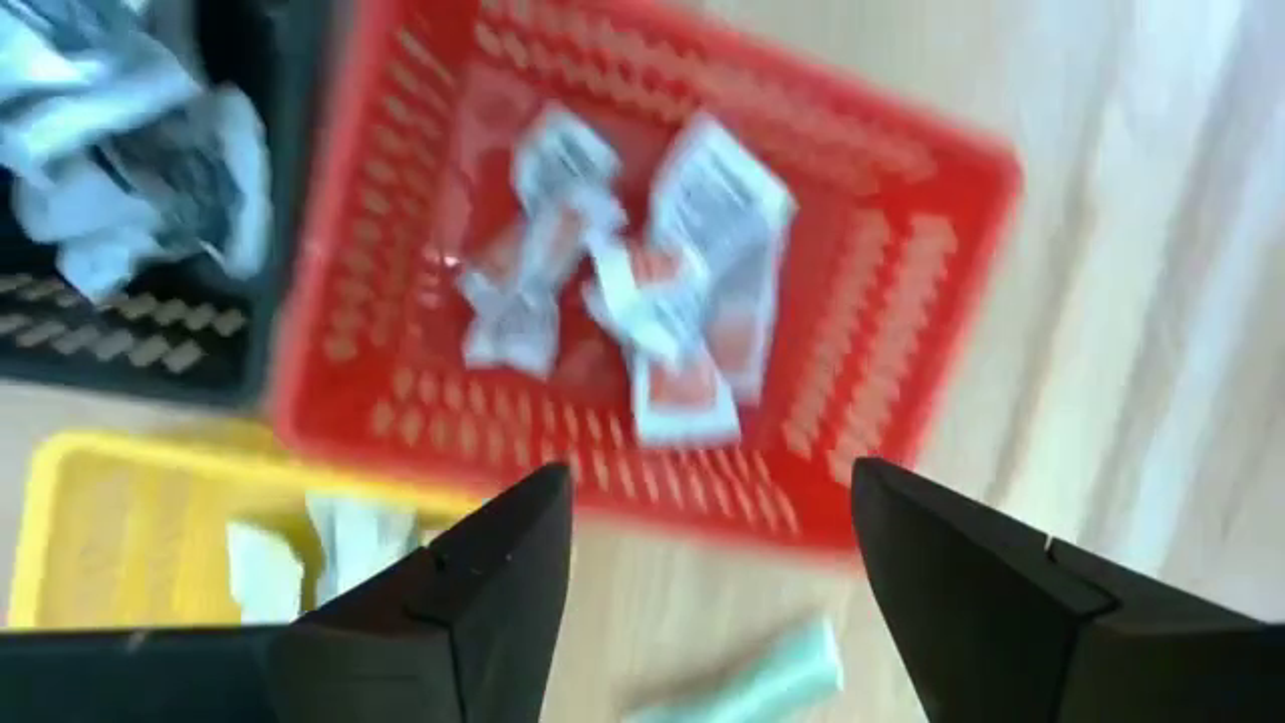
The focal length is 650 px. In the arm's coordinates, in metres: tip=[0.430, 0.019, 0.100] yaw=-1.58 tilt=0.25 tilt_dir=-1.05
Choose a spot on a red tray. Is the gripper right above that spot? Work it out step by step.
Red tray: at (904, 183)
Spot straight below the gripper: (615, 365)
Gap right in the picture ≈ 0.078 m
Gap up in the picture ≈ 0.053 m
Picture right, in the arm's axes = (cos(yaw), sin(yaw)) = (cos(-1.58), sin(-1.58)) = (-0.009, -1.000)
Picture up, in the arm's axes = (-sin(yaw), cos(yaw)) = (1.000, -0.009)
Move = gap right × picture right + gap up × picture up = 0.078 × (-0.009, -1.000) + 0.053 × (1.000, -0.009) = (0.052, -0.078) m
Target = tip + move = (0.430, 0.019) + (0.052, -0.078) = (0.482, -0.059) m
Distance to move = √(0.052² + (-0.078)²) = 0.094 m
Lined up (within 0.02 m)? 0.094 ≥ 0.02, so no
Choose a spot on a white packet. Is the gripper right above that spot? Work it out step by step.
White packet: at (565, 157)
Spot straight below the gripper: (615, 365)
Gap right in the picture ≈ -0.014 m
Gap up in the picture ≈ 0.060 m
Picture right, in the arm's axes = (cos(yaw), sin(yaw)) = (cos(-1.58), sin(-1.58)) = (-0.009, -1.000)
Picture up, in the arm's axes = (-sin(yaw), cos(yaw)) = (1.000, -0.009)
Move = gap right × picture right + gap up × picture up = -0.014 × (-0.009, -1.000) + 0.060 × (1.000, -0.009) = (0.060, 0.013) m
Target = tip + move = (0.430, 0.019) + (0.060, 0.013) = (0.490, 0.032) m
Distance to move = √(0.060² + 0.013²) = 0.061 m
Lined up (within 0.02 m)? 0.061 ≥ 0.02, so no
